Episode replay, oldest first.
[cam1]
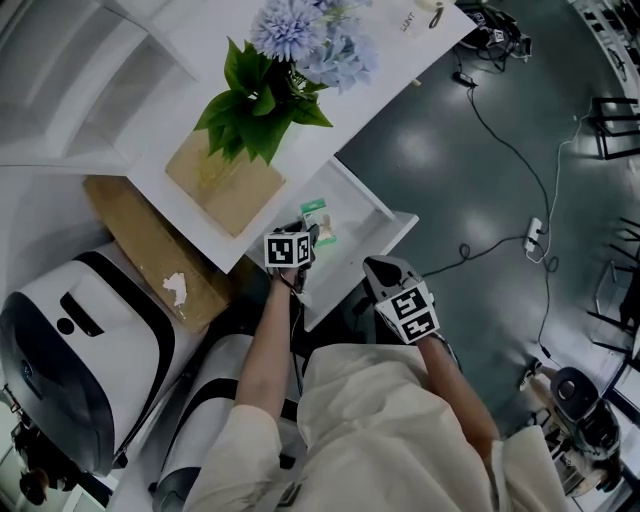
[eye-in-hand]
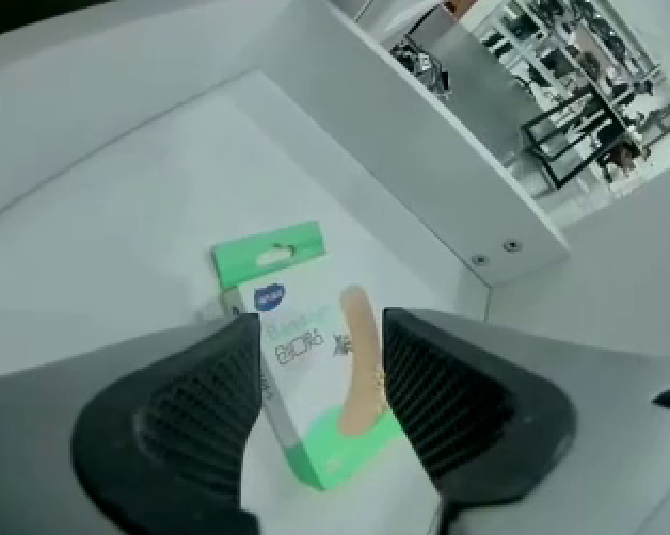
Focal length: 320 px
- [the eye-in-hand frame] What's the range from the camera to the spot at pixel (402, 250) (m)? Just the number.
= 0.254
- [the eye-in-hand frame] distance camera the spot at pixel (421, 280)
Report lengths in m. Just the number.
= 0.257
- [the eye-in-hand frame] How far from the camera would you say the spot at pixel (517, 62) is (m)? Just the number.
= 3.440
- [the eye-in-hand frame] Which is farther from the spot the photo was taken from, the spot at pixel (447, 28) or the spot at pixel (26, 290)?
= spot at pixel (447, 28)
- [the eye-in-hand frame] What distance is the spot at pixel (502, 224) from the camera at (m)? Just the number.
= 0.237
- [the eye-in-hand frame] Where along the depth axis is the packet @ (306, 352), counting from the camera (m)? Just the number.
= 0.163
